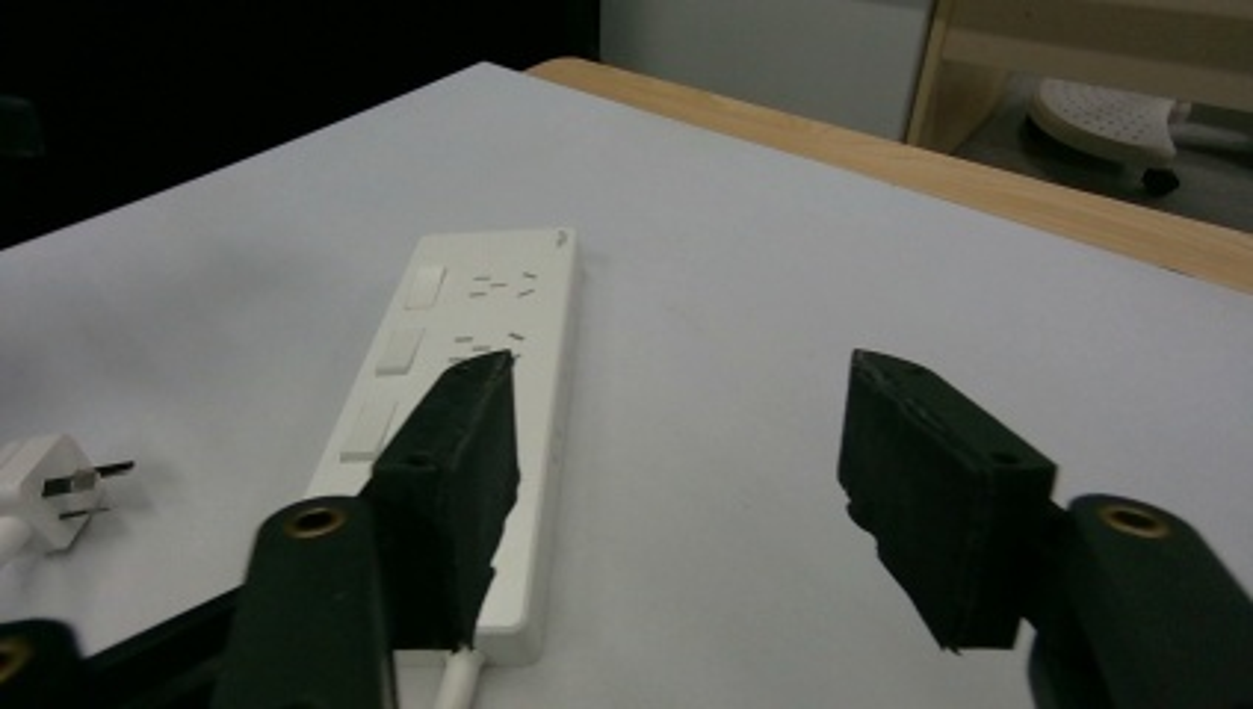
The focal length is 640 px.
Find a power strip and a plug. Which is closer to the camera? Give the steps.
Power strip: at (486, 293), depth ≈ 30.2 cm
Plug: at (48, 477), depth ≈ 23.6 cm
Depths: 23.6 < 30.2
Answer: plug
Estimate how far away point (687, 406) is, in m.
0.274
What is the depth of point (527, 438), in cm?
23.7
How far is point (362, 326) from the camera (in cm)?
33.1
